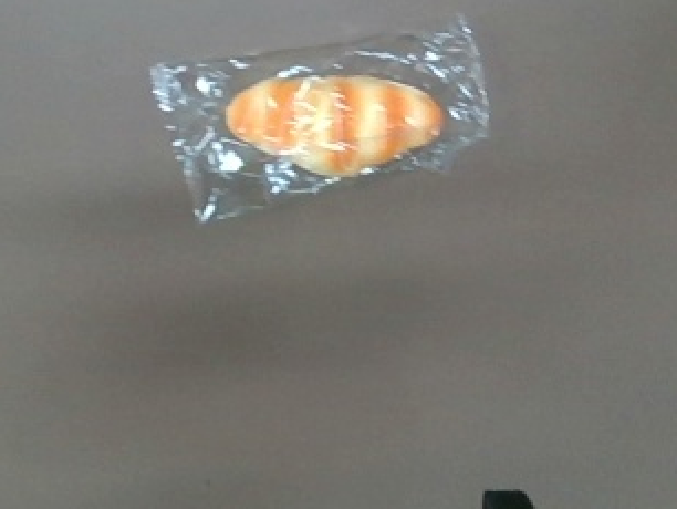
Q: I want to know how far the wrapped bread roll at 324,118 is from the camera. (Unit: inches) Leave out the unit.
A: 20.1
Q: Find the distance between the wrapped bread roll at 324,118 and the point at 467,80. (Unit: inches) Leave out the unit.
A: 3.8
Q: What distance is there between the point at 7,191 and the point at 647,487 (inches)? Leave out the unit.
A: 19.0
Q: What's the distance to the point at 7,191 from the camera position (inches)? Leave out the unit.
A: 20.8
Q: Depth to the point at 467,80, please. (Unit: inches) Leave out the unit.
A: 21.1
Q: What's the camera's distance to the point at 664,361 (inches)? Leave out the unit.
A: 23.9
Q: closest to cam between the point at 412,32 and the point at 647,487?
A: point at 412,32
